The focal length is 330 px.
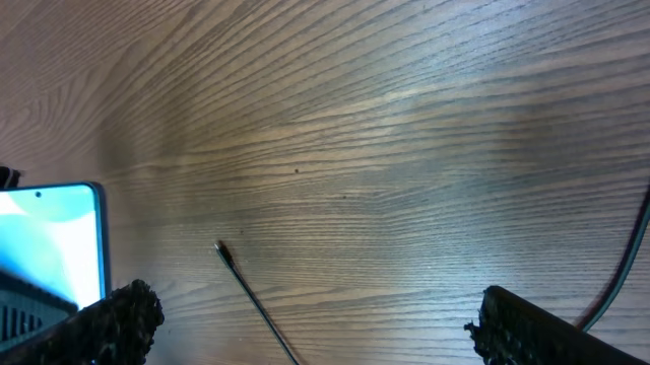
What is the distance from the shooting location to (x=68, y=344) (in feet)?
0.204

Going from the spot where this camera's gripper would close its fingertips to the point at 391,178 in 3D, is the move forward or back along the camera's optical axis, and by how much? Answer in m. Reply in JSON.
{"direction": "forward", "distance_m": 0.162}

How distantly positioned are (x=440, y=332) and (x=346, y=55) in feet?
0.787

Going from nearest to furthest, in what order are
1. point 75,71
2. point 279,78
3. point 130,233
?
1. point 279,78
2. point 75,71
3. point 130,233

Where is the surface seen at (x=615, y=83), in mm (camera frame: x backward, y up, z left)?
(-180, 53, -162)

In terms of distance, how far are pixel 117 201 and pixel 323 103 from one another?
337 mm

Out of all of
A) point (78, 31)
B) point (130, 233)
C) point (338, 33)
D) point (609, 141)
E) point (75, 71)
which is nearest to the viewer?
point (609, 141)

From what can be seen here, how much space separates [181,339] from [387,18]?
49.3 cm

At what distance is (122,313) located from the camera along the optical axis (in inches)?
3.07

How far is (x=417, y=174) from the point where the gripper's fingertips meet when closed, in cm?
17.2

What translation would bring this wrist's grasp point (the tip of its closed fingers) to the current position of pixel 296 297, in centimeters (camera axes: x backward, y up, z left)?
(-25.0, -8.8, 2.7)

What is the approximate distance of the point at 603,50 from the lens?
178 millimetres

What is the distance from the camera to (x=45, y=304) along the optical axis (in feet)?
0.613

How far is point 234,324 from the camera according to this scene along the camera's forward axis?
409mm

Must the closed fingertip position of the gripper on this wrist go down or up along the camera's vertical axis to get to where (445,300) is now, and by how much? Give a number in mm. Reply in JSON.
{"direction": "down", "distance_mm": 64}

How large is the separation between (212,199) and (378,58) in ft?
0.738

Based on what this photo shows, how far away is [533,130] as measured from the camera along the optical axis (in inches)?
8.05

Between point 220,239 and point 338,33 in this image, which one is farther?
point 220,239

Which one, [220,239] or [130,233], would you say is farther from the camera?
[130,233]

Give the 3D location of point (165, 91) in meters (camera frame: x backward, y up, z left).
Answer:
(-0.335, 0.091, 0.160)

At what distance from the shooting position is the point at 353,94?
0.249 metres

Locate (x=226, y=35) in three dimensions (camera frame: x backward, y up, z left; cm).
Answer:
(-28.2, 12.4, 8.2)

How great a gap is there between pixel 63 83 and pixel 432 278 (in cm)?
48.1

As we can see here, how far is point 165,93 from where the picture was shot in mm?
336

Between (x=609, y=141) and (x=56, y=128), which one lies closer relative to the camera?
(x=609, y=141)

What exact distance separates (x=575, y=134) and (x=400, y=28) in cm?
12.6

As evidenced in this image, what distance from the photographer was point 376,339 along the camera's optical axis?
315mm
